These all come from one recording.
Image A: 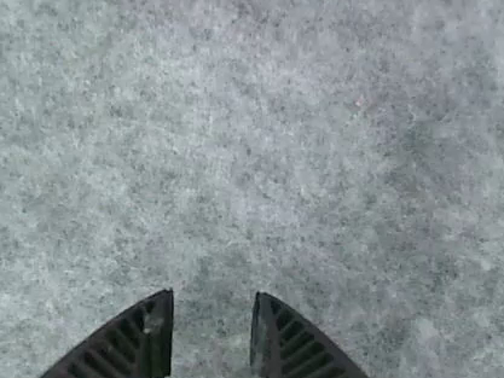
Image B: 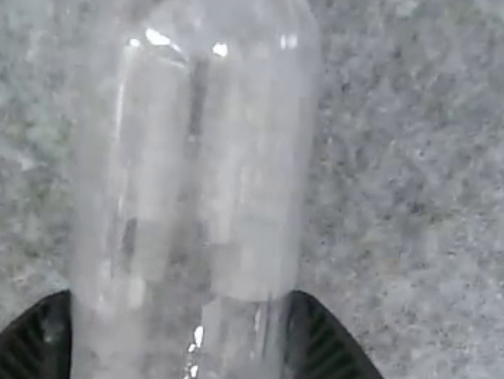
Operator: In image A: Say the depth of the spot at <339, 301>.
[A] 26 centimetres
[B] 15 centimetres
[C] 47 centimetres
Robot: B
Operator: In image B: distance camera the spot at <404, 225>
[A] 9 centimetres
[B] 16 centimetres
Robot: B
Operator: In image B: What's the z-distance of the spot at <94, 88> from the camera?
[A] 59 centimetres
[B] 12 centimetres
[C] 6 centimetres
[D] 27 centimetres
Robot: B
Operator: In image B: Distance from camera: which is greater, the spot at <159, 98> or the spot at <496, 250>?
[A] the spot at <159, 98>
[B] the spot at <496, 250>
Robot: B
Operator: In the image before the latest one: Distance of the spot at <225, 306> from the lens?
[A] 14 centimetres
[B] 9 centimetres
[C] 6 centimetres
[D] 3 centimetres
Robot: A
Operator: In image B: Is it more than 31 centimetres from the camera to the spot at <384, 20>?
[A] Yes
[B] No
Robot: B
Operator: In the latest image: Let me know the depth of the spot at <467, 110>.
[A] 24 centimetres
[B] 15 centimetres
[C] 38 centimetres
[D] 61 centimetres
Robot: B
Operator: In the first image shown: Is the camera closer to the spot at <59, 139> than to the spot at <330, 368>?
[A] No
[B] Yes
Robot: A
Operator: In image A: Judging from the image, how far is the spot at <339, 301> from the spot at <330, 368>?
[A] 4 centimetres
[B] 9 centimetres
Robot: A
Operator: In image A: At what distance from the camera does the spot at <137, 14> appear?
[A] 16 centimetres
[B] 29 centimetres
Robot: A
